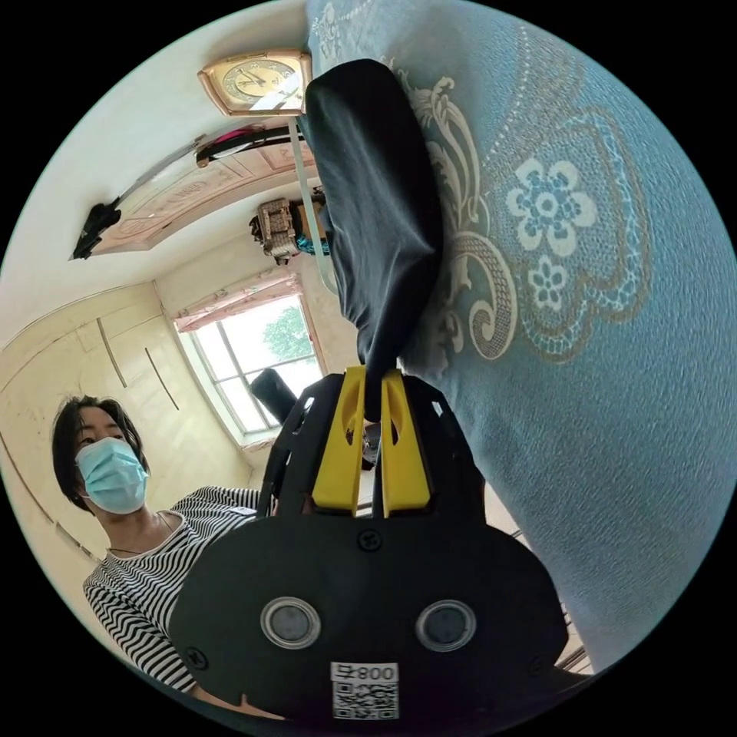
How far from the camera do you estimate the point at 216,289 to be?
2.929 m

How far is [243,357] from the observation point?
385.6 cm

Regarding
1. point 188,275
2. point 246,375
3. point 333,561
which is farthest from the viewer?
point 246,375

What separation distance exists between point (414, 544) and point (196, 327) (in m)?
4.569

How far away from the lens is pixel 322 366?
413.1 centimetres

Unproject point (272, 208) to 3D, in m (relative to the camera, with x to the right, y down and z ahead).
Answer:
(-1.139, -1.904, 1.872)

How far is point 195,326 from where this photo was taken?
311.7 centimetres

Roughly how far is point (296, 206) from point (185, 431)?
13.922ft

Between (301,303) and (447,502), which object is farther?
(301,303)

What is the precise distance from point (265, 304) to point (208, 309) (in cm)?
108.1

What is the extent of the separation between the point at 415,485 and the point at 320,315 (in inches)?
152.15

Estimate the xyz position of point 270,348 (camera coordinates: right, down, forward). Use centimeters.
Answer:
(-196.9, -52.9, 387.5)

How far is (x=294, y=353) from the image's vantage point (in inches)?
158.75

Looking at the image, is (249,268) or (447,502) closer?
(447,502)

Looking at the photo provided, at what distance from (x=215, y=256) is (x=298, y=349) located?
2.272m

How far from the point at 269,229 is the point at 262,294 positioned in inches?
55.47

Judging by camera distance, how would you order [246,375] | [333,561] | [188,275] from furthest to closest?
[246,375], [188,275], [333,561]

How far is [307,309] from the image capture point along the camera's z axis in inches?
139.01

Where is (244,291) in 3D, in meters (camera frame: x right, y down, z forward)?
(-2.114, -1.387, 3.042)

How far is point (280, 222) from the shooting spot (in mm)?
1966

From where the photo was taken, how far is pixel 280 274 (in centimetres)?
310.1

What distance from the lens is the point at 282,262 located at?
2654 millimetres

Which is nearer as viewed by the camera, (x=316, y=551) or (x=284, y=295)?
(x=316, y=551)
